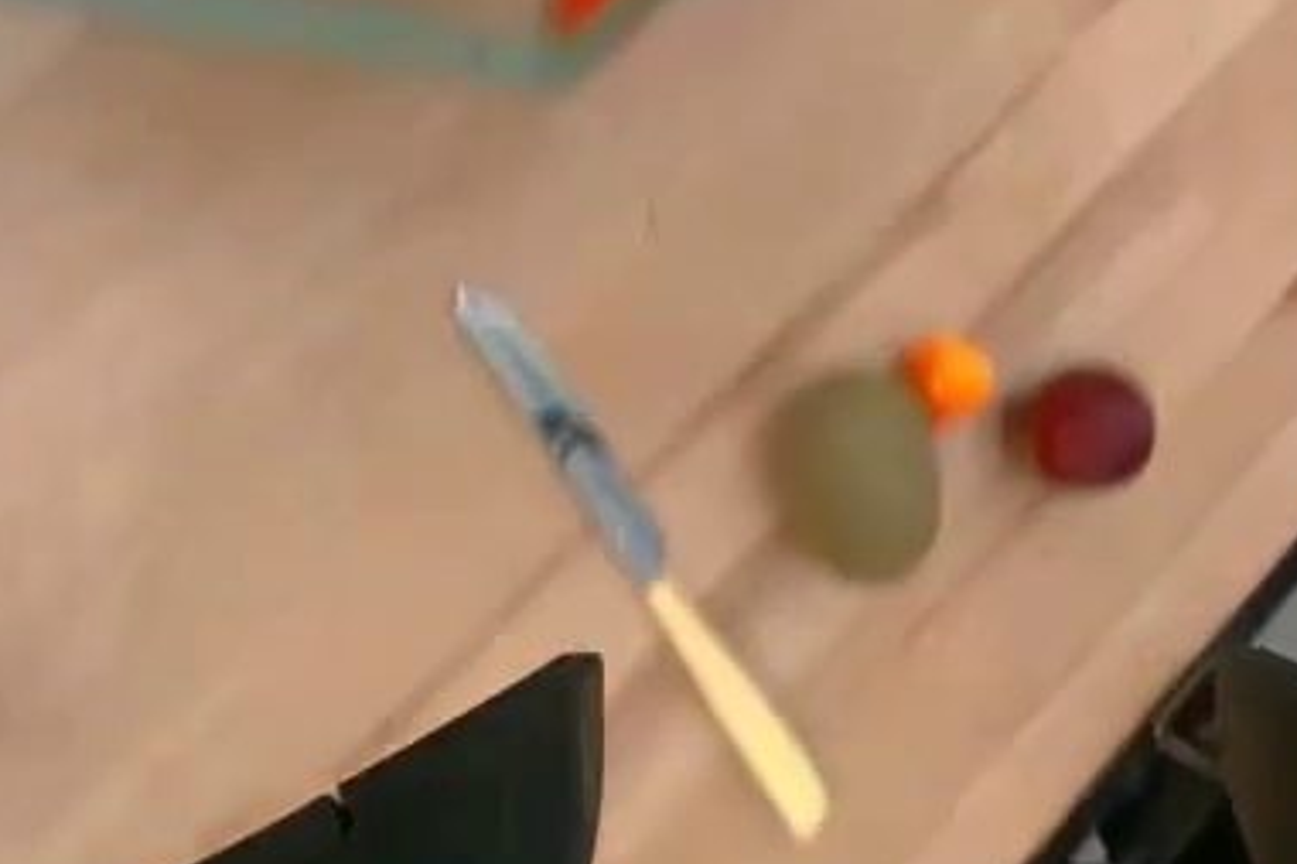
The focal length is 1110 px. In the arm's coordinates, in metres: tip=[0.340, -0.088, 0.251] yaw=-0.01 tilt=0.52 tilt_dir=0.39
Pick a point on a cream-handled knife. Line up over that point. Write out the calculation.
Cream-handled knife: at (738, 705)
Going straight down, the gripper lands at: (445, 447)
Gap right in the picture ≈ 0.088 m
Gap up in the picture ≈ -0.091 m
Picture right, in the arm's axes = (cos(yaw), sin(yaw)) = (cos(-0.01), sin(-0.01)) = (1.000, -0.010)
Picture up, in the arm's axes = (-sin(yaw), cos(yaw)) = (0.010, 1.000)
Move = gap right · picture right + gap up · picture up = 0.088 · (1.000, -0.010) + (-0.091) · (0.010, 1.000) = (0.087, -0.092) m
Goal = tip + move = (0.340, -0.088) + (0.087, -0.092) = (0.427, -0.180) m
Distance to move = √(0.087² + (-0.092)²) = 0.127 m
Lined up already (within 0.02 m)? 0.127 ≥ 0.02, so no
